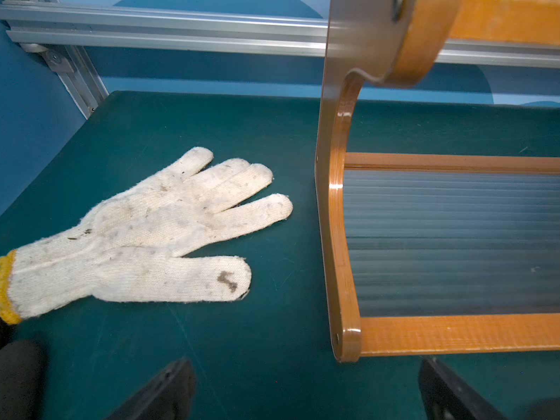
- Which way to the white glove near 112,258 from the tool tip, left or right?
- left
- Along the approach direction, how far is the white glove near 112,258 past the fingertips?
- 3.2 inches
